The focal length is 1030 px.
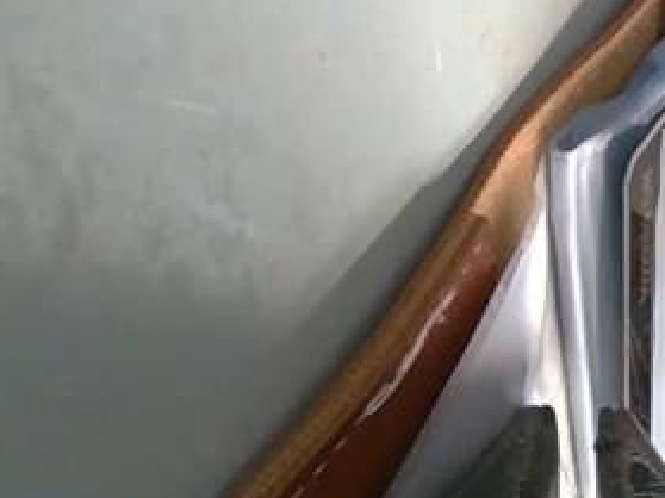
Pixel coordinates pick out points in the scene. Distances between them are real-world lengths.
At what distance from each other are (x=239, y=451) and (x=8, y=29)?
44 mm

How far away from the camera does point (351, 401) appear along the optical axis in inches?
3.72

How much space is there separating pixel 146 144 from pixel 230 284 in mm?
16

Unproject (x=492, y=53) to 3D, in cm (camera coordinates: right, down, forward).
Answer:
(1.7, -2.0, 10.6)

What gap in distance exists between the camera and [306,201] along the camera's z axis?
0.09m

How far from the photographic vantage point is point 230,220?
0.268ft

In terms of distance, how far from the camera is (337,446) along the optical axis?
0.09 metres

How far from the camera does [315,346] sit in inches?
3.82

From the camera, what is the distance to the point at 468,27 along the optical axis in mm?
101

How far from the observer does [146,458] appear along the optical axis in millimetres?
83

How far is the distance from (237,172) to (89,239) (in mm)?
14

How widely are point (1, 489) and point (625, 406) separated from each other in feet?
0.33

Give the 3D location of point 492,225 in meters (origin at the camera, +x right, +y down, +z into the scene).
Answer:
(0.017, -0.003, 0.107)

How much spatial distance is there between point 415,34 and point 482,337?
0.111 ft

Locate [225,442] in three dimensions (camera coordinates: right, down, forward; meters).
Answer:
(-0.009, 0.016, 0.090)

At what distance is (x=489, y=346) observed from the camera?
11.2 cm

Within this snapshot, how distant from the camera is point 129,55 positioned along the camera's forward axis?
0.07 meters

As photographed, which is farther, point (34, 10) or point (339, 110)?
point (339, 110)
